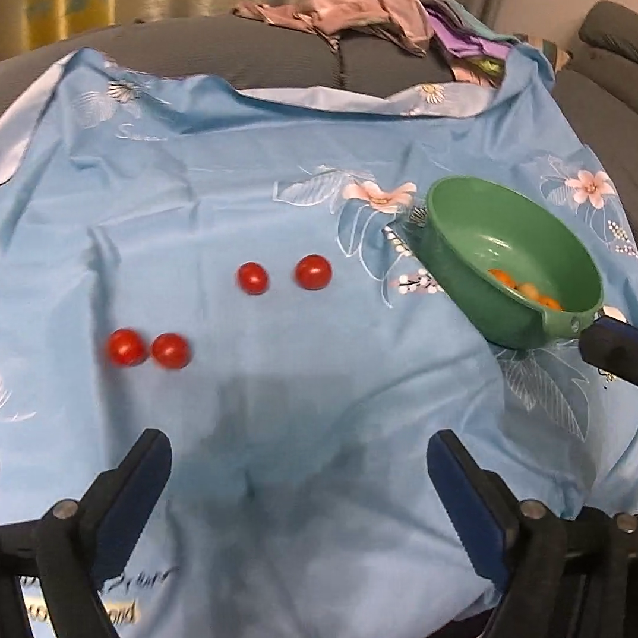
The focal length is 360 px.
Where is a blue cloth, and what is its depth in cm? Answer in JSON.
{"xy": [297, 552], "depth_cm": 17.8}
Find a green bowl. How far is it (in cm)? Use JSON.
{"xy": [482, 226], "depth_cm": 38.7}
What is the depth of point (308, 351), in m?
0.283
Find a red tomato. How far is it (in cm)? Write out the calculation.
Location: (313, 271)
Edge pixels: (295, 272), (332, 272)
Span in the image = 332 − 295 = 37 px
True span ≈ 3.2 cm
Depth = focal length × true span ÷ span in the image = 360 × 3.2 ÷ 37 = 31.1 cm
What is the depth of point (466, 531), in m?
0.078
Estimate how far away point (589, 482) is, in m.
0.217
